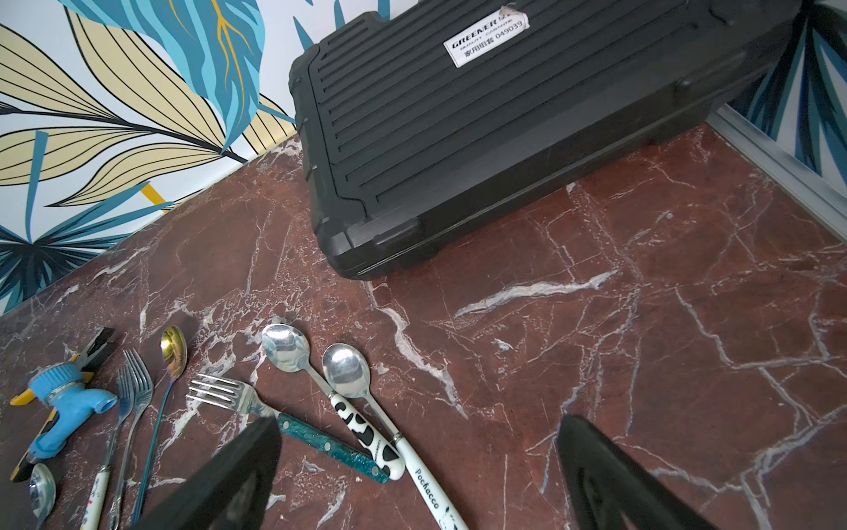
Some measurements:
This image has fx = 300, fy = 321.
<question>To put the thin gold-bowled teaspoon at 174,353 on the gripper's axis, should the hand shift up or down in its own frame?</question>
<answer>down</answer>
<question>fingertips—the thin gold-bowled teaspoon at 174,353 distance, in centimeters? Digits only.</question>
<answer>36</answer>
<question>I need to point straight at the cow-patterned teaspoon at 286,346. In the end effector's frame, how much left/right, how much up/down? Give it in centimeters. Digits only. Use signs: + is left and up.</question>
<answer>(+12, -10)</answer>
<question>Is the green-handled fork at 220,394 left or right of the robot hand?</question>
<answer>left</answer>
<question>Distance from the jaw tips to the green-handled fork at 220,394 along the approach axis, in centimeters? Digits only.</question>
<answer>15</answer>
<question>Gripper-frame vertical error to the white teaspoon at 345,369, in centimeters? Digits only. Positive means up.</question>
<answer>-11</answer>
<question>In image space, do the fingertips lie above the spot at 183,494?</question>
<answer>yes</answer>
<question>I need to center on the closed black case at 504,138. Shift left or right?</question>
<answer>right</answer>
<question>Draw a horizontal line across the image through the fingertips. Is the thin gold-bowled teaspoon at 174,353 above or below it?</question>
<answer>above</answer>
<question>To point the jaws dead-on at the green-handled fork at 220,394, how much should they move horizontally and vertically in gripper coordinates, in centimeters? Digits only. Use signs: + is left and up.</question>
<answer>(+21, -17)</answer>
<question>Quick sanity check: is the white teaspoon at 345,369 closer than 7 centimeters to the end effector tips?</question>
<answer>no</answer>
